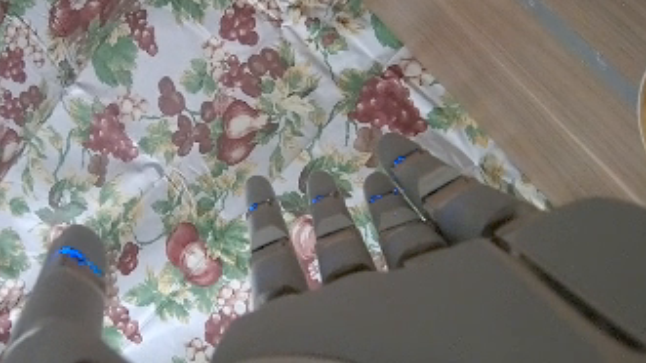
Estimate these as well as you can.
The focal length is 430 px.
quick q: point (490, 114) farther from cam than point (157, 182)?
no
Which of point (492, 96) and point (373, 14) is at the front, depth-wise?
Point (492, 96) is closer to the camera.
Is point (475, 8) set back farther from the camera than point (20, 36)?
no
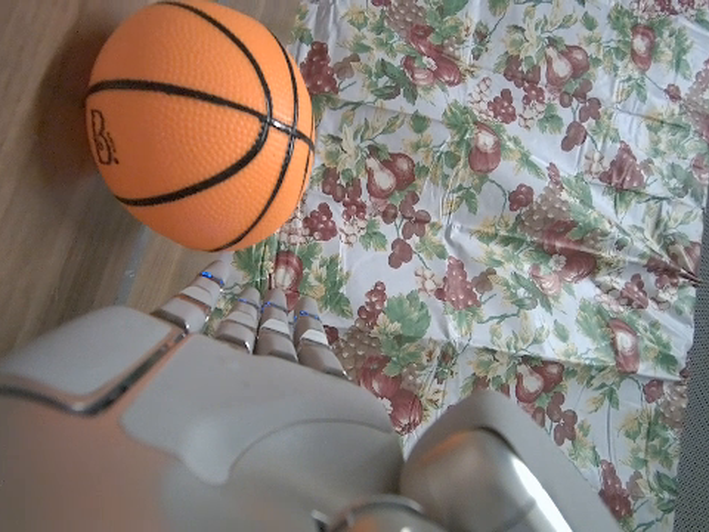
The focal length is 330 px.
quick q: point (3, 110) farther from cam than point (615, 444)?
no
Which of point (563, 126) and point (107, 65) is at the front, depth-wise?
Point (107, 65) is closer to the camera.
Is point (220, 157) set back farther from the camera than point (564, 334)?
no
